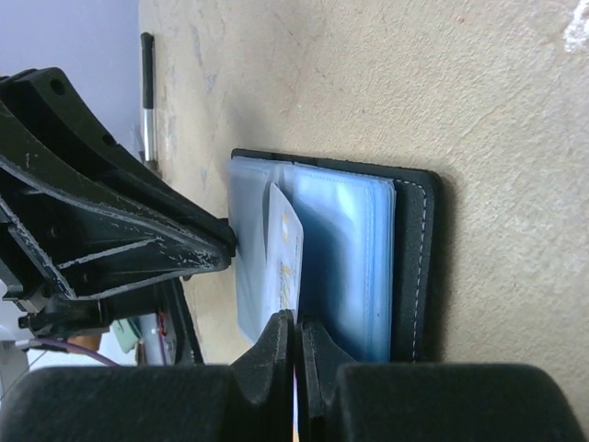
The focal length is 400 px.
How far is pixel (x=367, y=134) to pixel (x=520, y=47) in mm? Format: JSON
Answer: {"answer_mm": 52}
Depth to pixel (x=540, y=216), please. Answer in mm. Format: JSON
Answer: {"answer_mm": 78}
What is the depth value of pixel (x=367, y=134) in mm? Format: JSON
Answer: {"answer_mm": 125}
How far do you reckon pixel (x=90, y=250) is from pixel (x=32, y=394) in mm? Format: JSON
Answer: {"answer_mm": 179}
Looking at this photo, is pixel (x=97, y=212) or pixel (x=520, y=47) farther from where the picture was taken? Format: JSON
Answer: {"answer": "pixel (x=97, y=212)"}
Looking at this photo, what's the depth of pixel (x=90, y=250) in mm? Format: JSON
Answer: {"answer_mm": 194}
Give me the depth of pixel (x=32, y=394). Answer in mm. Format: JSON
Answer: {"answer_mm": 33}
